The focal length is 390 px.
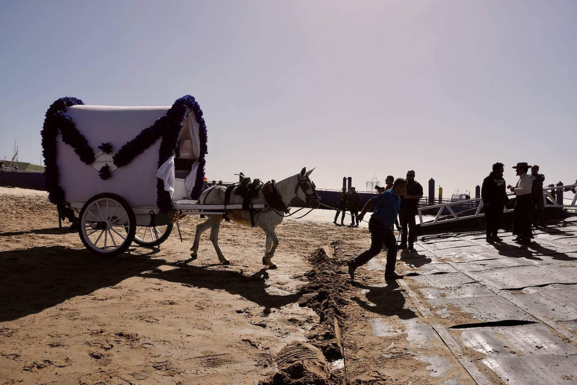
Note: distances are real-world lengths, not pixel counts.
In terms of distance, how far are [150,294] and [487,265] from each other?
584 centimetres

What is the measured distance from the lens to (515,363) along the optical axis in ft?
10.6

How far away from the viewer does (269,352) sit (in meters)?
3.80

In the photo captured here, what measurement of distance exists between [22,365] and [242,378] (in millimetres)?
1760

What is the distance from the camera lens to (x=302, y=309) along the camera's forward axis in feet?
17.5

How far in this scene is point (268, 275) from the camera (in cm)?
740

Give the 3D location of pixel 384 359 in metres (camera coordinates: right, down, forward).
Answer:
(0.87, 1.52, 3.58)

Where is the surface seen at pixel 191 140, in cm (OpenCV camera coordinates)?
(-219, -117, 891)

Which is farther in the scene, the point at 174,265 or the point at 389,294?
the point at 174,265

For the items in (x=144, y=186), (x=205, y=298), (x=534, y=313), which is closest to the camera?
(x=534, y=313)

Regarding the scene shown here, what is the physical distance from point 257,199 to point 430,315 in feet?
14.5

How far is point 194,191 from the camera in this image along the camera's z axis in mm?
9195

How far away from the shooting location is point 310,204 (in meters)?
7.96

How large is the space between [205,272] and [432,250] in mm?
5646

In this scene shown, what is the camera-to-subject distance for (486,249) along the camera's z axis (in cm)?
885

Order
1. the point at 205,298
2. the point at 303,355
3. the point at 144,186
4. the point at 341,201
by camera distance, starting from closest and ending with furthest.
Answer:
the point at 303,355, the point at 205,298, the point at 144,186, the point at 341,201

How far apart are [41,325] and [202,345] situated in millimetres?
1659

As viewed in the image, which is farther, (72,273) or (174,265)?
(174,265)

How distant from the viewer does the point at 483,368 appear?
319 cm

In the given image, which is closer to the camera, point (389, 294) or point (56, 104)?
point (389, 294)

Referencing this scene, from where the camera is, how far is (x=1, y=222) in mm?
11219

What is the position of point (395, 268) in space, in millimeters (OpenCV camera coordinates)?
(2150, 1519, 7910)

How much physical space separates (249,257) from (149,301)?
431cm
